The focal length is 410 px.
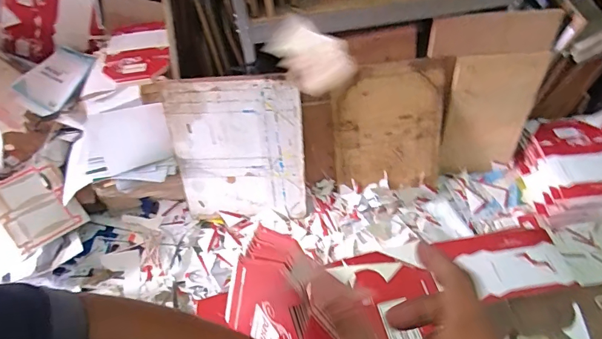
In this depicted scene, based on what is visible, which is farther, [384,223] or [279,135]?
[384,223]

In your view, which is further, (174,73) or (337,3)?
(174,73)

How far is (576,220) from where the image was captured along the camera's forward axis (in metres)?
1.567

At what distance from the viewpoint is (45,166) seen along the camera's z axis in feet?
5.369

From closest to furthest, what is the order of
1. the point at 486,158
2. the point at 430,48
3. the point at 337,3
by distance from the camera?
the point at 337,3 → the point at 430,48 → the point at 486,158

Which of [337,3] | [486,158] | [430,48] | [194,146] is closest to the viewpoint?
[337,3]

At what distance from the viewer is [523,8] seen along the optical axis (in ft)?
4.353

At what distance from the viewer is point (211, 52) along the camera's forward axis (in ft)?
4.745

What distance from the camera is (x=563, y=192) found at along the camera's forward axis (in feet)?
5.050

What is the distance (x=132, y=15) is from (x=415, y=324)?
1.938 m

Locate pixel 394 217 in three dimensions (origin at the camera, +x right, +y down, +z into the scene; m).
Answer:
(0.375, 0.193, 1.630)

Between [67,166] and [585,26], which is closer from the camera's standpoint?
[585,26]

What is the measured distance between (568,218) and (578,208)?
0.054 meters

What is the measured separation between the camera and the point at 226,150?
5.021ft

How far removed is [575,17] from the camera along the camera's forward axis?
4.415ft

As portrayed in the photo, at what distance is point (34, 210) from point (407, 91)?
1.476 meters

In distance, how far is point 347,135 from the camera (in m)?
1.551

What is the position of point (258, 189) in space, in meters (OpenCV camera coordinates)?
(-0.166, 0.078, 1.607)

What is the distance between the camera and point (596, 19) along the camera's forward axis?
135.1 centimetres

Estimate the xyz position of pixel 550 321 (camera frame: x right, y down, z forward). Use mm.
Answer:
(423, 258, 690)

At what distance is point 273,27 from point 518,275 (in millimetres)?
1067

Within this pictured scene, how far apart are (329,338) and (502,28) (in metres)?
1.319

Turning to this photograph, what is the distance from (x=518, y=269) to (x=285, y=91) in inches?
36.35
